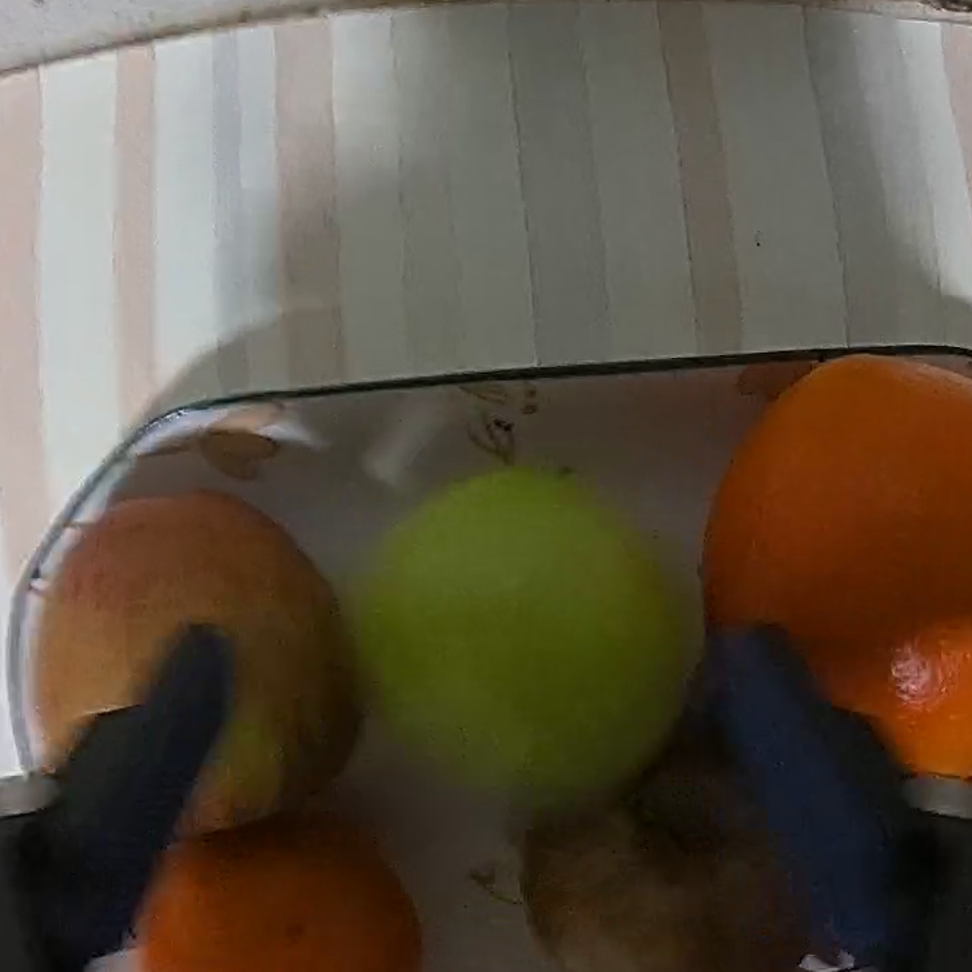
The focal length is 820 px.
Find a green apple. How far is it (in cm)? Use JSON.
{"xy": [524, 634], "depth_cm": 12.7}
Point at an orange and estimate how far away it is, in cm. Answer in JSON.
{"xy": [887, 520], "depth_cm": 11.4}
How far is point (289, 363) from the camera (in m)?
0.19
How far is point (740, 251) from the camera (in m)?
0.19
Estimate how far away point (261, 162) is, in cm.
18.6
